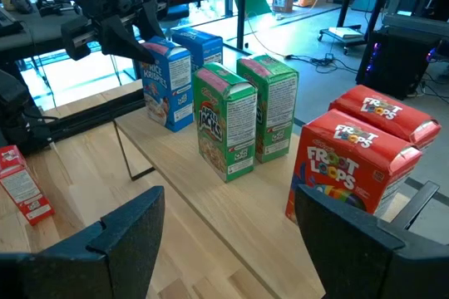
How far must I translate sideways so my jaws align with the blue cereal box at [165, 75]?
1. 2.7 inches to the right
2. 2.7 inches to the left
2.
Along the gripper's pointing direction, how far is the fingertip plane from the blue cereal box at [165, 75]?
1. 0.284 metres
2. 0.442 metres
1.
